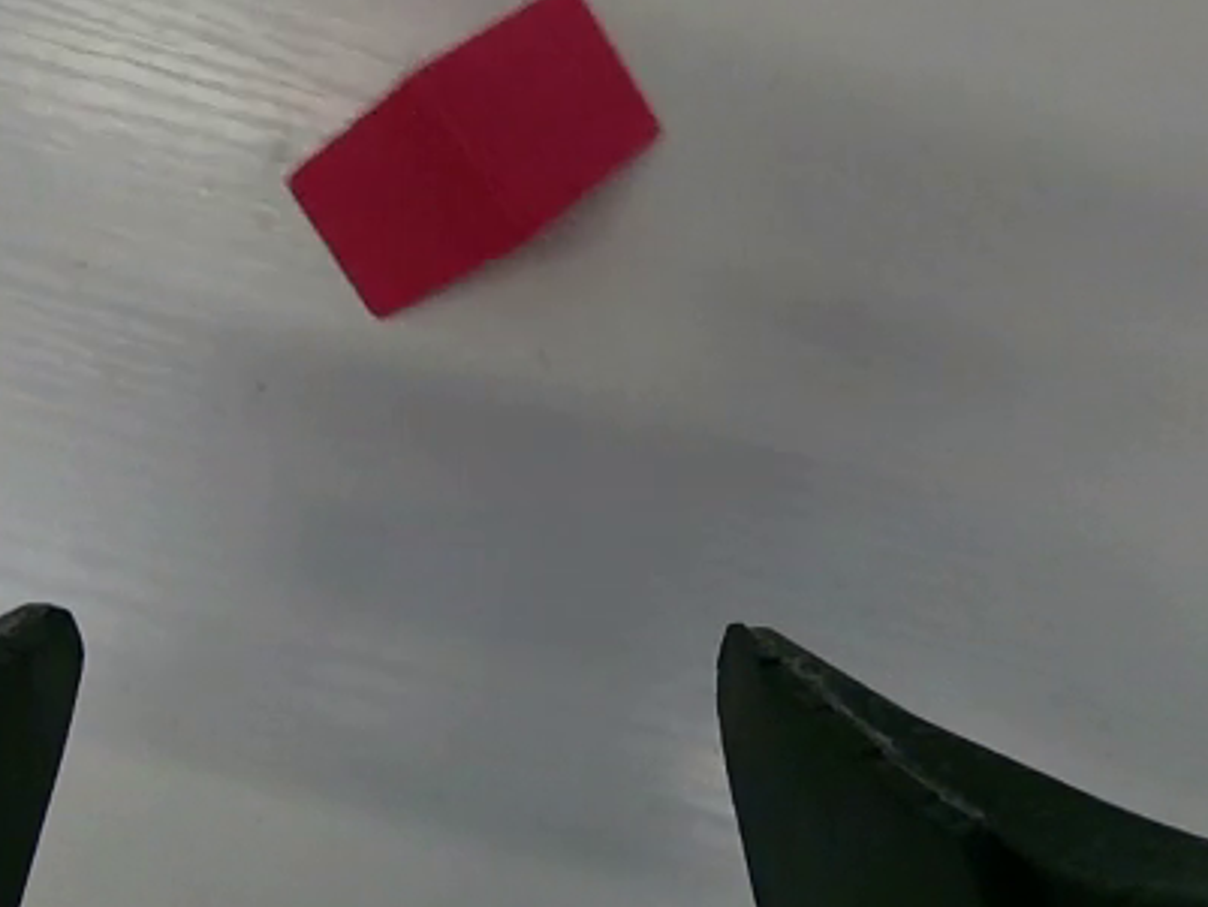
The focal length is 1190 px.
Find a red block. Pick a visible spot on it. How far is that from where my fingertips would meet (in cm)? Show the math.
Where the fingertips would meet: at (388, 644), depth ≈ 14.9 cm
Red block: at (528, 116), depth ≈ 18.4 cm
Ahead = object depth − fingertip depth = 18.4 − 14.9 = 3.5 cm
Right of the fingertips ≈ 2.0 cm
Down from the fingertips ≈ -7.8 cm
Total distance = √(ahead² + right² + down²) = √(3.5² + 2.0² + (-7.8)²) = 8.8 cm
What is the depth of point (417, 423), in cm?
21.8
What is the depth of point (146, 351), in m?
0.214
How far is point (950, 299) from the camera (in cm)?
21.1
